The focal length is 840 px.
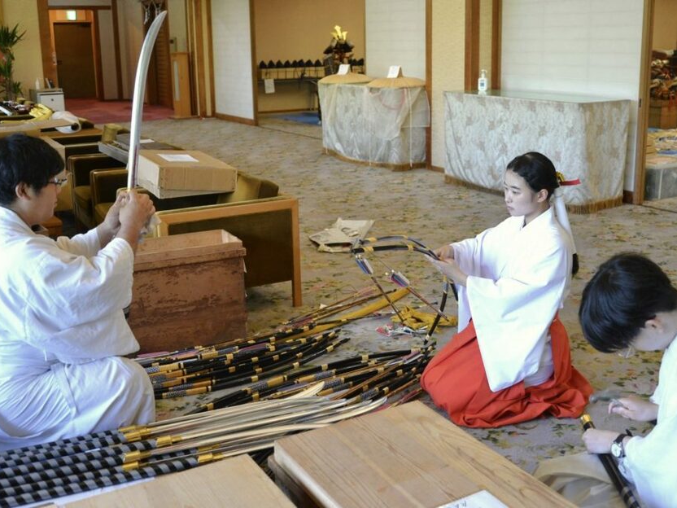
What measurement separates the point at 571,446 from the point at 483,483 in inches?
52.0

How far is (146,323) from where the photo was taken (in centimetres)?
378

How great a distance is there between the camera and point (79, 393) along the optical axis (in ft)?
8.30

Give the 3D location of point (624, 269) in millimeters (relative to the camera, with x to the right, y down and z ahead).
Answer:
(642, 36, 1870)

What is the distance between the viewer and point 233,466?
6.10 ft

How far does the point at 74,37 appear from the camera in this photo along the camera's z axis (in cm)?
2050

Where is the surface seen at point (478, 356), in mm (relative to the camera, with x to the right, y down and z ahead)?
(533, 388, 3170)

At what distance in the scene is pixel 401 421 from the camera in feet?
6.68

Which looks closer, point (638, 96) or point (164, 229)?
point (164, 229)

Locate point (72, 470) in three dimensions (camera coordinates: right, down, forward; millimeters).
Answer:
(-686, 556, 2156)

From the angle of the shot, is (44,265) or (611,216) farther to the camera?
(611,216)

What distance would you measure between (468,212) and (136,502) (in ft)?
17.4

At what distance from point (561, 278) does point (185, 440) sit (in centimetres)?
146

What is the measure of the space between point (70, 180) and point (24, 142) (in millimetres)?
4353

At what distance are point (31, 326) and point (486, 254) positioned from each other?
1752 mm

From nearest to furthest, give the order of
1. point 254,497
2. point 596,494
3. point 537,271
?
point 254,497
point 596,494
point 537,271

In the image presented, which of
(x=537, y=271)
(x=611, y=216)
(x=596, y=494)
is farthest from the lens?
(x=611, y=216)

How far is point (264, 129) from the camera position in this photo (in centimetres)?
1295

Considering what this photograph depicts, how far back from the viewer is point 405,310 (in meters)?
4.23

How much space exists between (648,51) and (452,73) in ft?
7.16

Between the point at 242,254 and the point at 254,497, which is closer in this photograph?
the point at 254,497

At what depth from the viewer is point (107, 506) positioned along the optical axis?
1716 millimetres

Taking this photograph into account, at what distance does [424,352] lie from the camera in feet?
11.9
